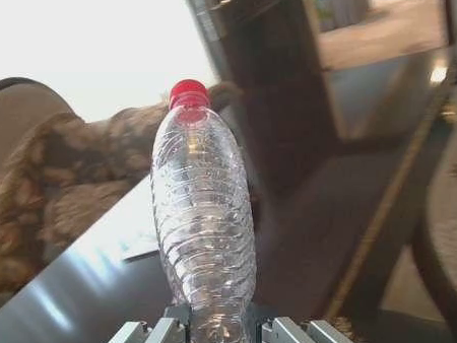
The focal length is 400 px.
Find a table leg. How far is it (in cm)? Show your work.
Pixel: (439, 286)
Edge pixels: (425, 285), (447, 275)
Apparent size = √((447 - 425)² + (285 - 275)²) = 24 px
Actual size ≈ 5.4 cm
Depth = focal length · actual size / apparent size = 400 · 5.4 / 24 = 90.0 cm
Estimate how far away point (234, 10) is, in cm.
221.8
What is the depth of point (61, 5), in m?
2.021
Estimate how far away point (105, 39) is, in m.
2.203
